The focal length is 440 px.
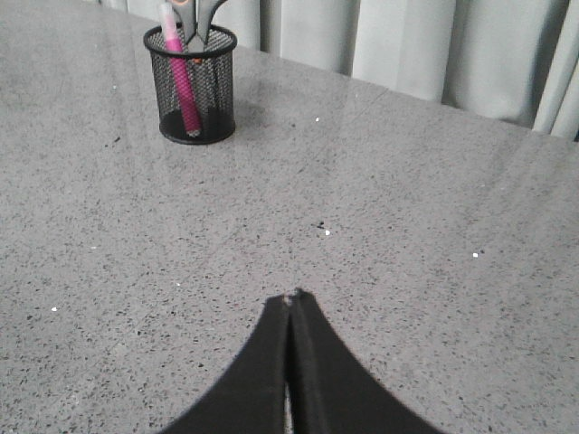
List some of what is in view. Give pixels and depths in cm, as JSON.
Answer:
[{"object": "bin", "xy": [191, 86], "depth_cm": 44.9}]

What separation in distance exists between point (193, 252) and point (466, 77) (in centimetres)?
45.1

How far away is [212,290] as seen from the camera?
0.319m

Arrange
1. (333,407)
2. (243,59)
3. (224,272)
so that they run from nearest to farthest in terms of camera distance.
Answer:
(333,407), (224,272), (243,59)

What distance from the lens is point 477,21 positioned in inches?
21.81

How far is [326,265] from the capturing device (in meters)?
0.346

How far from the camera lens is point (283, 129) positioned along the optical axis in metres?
0.510

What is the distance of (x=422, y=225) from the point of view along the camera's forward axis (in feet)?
1.282

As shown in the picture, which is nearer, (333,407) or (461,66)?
(333,407)

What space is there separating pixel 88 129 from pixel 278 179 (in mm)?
218

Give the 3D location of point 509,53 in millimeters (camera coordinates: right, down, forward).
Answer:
(268, -190, 553)

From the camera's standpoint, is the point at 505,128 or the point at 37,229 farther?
the point at 505,128

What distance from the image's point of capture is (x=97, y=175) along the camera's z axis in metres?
0.417

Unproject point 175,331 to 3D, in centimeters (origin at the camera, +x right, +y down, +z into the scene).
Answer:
(-7.7, 8.1, 29.1)

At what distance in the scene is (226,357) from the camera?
27.9cm

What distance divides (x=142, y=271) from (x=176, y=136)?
7.41 inches

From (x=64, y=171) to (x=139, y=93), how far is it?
0.575ft

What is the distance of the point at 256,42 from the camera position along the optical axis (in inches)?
27.53
